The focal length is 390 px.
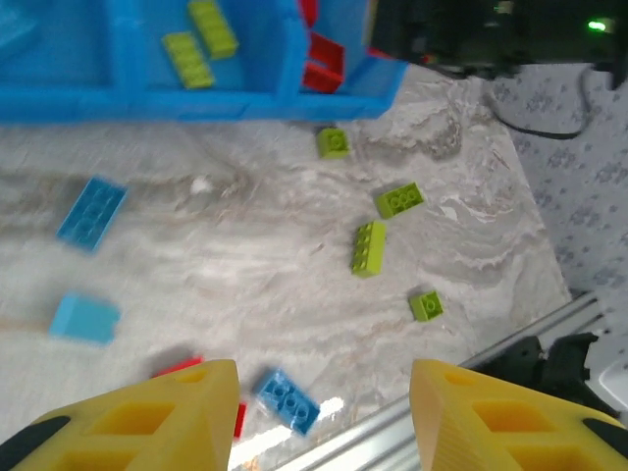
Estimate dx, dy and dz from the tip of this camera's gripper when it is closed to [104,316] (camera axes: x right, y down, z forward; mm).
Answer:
(-178, 31, 222)

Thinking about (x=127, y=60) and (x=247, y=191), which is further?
(x=247, y=191)

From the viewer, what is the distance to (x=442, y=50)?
0.912ft

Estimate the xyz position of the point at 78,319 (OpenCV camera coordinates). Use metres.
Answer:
(-0.183, 0.063, 0.289)

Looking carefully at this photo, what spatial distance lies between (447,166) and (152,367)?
490 mm

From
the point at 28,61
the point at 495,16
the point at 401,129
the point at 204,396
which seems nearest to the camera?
the point at 204,396

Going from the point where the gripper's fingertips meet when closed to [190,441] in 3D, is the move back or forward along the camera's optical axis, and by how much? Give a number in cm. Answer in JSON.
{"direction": "back", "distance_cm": 3.0}

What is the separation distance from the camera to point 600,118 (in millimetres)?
648

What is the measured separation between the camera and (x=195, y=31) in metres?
0.443

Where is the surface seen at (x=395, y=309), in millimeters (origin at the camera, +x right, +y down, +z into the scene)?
(97, 92, 484)

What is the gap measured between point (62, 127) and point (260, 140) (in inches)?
7.75

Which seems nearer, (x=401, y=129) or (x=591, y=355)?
(x=591, y=355)

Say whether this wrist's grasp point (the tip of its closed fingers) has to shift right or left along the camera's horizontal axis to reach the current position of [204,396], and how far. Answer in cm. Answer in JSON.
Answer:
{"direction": "left", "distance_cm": 2.2}

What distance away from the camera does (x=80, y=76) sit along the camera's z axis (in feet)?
1.215

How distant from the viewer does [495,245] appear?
605mm

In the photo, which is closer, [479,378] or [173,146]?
[479,378]

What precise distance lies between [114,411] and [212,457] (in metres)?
0.021

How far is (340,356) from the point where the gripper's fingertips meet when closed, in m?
0.354

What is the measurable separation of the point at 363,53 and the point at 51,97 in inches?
14.14

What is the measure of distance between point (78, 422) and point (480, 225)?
0.614m

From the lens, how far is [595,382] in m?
0.390

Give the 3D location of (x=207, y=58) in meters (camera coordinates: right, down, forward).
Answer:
(-0.129, -0.205, 0.442)

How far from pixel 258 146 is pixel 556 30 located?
309mm

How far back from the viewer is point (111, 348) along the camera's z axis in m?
0.330

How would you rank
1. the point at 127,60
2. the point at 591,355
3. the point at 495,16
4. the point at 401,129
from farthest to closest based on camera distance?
the point at 401,129 → the point at 591,355 → the point at 127,60 → the point at 495,16

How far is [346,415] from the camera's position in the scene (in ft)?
1.368

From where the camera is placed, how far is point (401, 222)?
52.5 cm
